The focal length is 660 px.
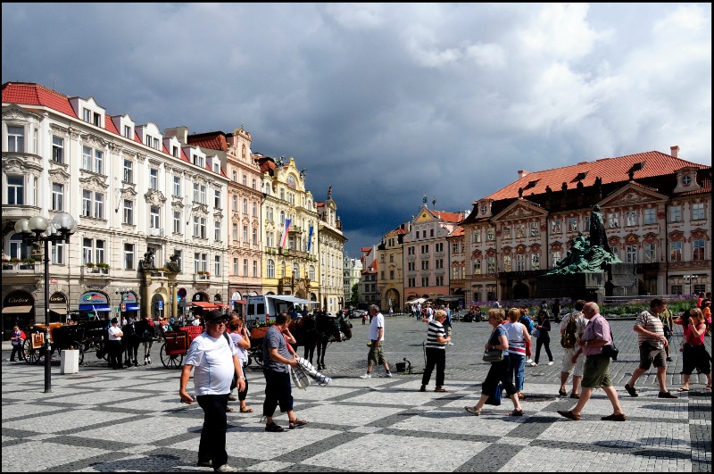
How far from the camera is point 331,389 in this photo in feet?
46.6

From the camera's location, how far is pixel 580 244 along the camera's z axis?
41062 millimetres

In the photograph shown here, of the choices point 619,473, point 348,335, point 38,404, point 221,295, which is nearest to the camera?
point 619,473

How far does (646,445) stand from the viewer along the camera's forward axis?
8039 mm

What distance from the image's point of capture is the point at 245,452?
8.33m

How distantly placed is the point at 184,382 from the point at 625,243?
6701 centimetres

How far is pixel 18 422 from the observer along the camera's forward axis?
10.8 m

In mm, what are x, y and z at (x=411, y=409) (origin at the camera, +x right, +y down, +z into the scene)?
(931, 2921, 11258)

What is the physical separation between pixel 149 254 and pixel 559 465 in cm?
4402

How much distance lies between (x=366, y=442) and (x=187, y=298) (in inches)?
1845

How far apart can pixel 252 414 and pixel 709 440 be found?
687cm

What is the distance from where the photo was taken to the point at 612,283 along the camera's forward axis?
39.1 metres

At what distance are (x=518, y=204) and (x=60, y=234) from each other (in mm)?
65946

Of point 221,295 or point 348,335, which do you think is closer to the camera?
point 348,335

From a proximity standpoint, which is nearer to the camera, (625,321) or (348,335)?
(348,335)

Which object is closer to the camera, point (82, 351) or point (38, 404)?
point (38, 404)

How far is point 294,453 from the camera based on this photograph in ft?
26.6

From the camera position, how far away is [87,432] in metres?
9.73

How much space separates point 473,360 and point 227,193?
4455cm

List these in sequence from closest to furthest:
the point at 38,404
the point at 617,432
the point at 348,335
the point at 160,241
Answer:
the point at 617,432 < the point at 38,404 < the point at 348,335 < the point at 160,241

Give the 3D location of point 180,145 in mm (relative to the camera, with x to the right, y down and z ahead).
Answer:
(-14659, -7645, 55219)

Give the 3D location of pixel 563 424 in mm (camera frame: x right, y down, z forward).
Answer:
(2968, 2693, 9539)

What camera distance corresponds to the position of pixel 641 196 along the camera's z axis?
218 ft
